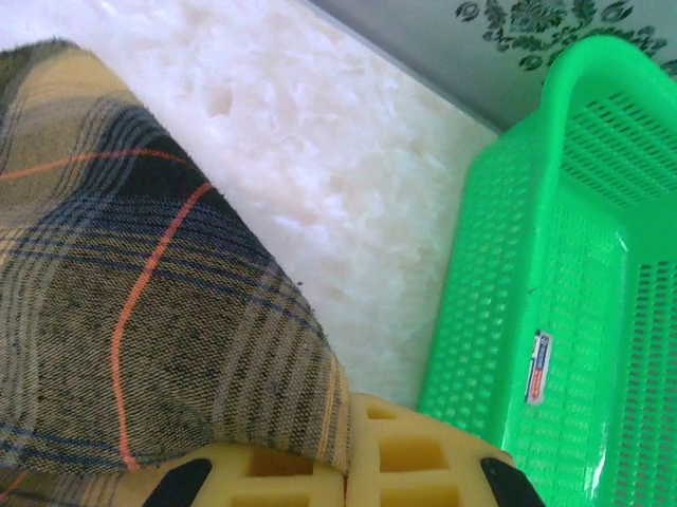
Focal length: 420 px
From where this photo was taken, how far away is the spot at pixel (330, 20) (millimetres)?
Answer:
261 millimetres
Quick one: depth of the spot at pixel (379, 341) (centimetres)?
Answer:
26.0 centimetres
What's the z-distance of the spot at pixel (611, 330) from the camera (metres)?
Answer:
0.358 metres
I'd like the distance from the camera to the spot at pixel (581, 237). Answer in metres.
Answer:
0.348 metres
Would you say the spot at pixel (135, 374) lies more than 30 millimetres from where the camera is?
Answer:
Yes
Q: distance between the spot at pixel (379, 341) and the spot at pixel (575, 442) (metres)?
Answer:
0.203 metres
